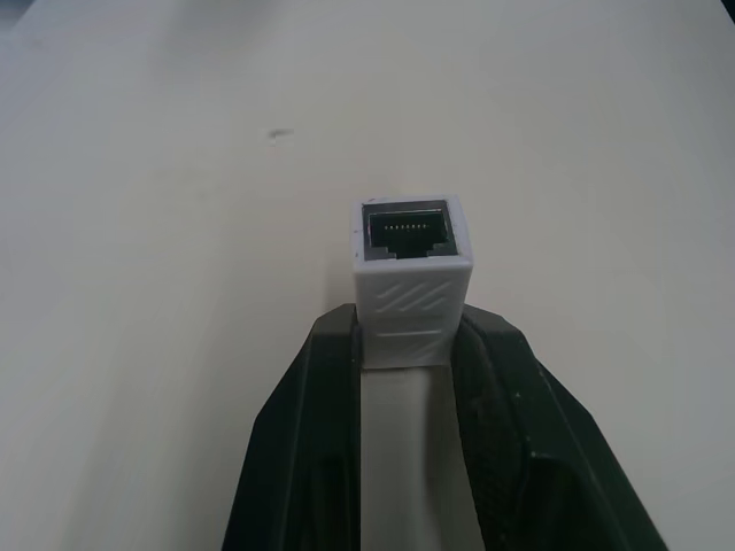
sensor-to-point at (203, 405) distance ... 9.8 cm
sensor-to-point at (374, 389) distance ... 9.5 cm
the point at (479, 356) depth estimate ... 7.3 cm
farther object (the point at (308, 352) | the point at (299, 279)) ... the point at (299, 279)
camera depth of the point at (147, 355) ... 10.4 cm
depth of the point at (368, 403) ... 9.4 cm
